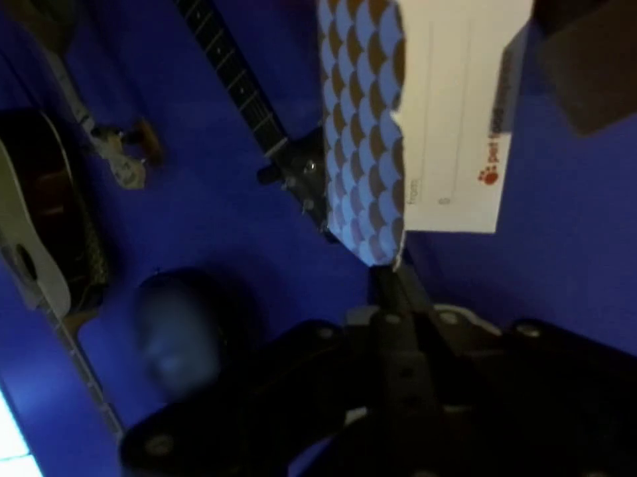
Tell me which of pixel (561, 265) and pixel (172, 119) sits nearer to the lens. pixel (561, 265)
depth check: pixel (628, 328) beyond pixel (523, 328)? yep
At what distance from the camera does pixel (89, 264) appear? around 113.5 centimeters
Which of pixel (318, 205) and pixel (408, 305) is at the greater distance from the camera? pixel (318, 205)
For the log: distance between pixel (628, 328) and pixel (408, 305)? around 55.2 centimeters
